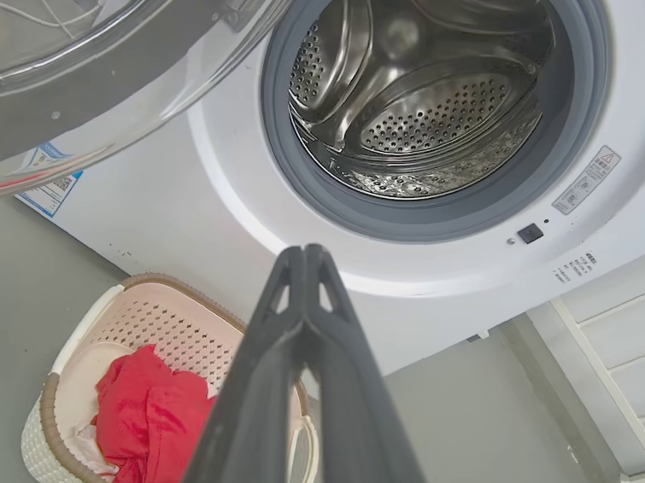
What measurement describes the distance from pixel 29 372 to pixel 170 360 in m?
0.17

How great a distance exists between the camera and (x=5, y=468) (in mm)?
418

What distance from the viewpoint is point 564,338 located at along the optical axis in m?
1.88

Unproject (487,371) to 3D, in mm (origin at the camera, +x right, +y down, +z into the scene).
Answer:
(527, 419, 1364)

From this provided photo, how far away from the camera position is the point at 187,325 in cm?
55.1

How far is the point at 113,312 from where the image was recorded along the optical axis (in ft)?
1.59

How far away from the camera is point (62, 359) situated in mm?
361

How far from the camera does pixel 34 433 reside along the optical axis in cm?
35.7

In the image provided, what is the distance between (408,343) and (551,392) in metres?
1.41

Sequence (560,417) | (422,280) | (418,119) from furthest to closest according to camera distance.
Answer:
(560,417) > (418,119) > (422,280)

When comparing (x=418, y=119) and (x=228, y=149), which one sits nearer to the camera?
(x=228, y=149)

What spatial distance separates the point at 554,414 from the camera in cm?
159.4

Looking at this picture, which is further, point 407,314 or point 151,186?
point 407,314

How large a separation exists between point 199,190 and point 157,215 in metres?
0.07

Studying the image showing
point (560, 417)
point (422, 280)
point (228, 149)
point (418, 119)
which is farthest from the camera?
point (560, 417)

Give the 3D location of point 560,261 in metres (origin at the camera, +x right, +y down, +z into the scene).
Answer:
(0.281, 0.024, 0.501)

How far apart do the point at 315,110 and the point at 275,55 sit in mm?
410

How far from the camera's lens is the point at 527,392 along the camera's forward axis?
59.89 inches

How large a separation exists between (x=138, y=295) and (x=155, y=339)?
98 mm

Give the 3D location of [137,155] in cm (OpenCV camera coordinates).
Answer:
(-21.6, -10.0, 47.9)

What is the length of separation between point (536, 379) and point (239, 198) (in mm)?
1564

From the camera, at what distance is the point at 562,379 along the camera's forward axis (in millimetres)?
1797

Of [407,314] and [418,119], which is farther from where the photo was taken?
[418,119]
